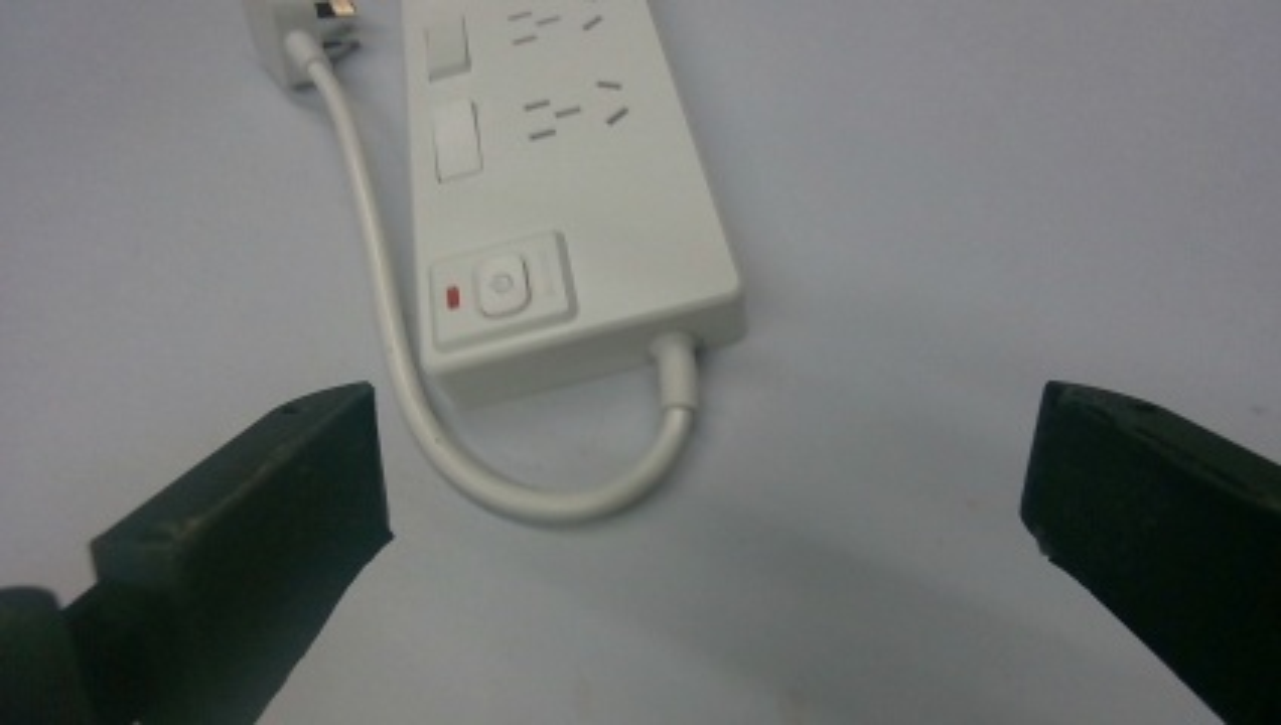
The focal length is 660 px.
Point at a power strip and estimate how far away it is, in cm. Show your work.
Location: (575, 261)
Endpoints: (414, 204), (707, 191)
Apparent size = sqrt((707 - 414)^2 + (204 - 191)^2) = 293 px
True size ≈ 8.5 cm
Distance from the camera = focal length * true size / apparent size = 660 * 8.5 / 293 = 19.1 cm
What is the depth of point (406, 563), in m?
0.171
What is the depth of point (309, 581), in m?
0.075
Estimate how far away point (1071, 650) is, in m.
0.141
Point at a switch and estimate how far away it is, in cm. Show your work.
Location: (500, 273)
Endpoints: (478, 285), (527, 285)
Apparent size = 527 - 478 = 49 px
True size ≈ 1.3 cm
Distance from the camera = focal length * true size / apparent size = 660 * 1.3 / 49 = 17.5 cm
